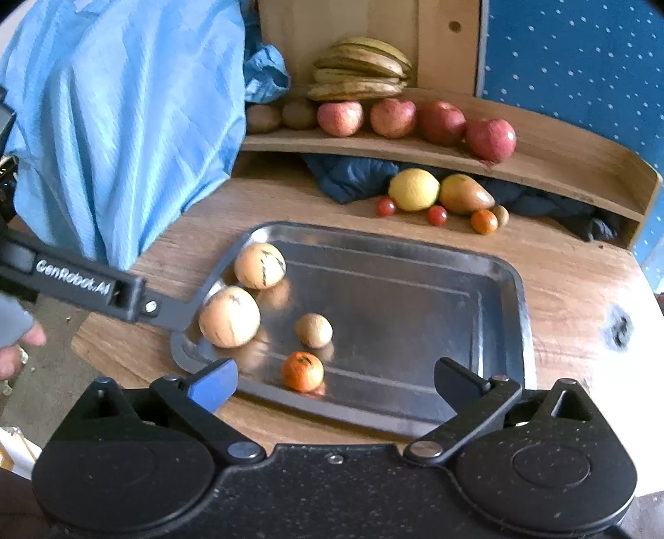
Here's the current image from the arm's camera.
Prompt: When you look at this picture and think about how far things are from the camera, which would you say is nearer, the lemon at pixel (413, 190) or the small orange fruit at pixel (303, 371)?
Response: The small orange fruit

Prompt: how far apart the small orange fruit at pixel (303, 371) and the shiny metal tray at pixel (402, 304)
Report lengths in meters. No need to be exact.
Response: Approximately 0.11 m

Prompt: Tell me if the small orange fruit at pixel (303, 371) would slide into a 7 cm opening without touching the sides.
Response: Yes

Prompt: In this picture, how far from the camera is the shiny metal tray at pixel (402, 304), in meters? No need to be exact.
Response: Approximately 0.27 m

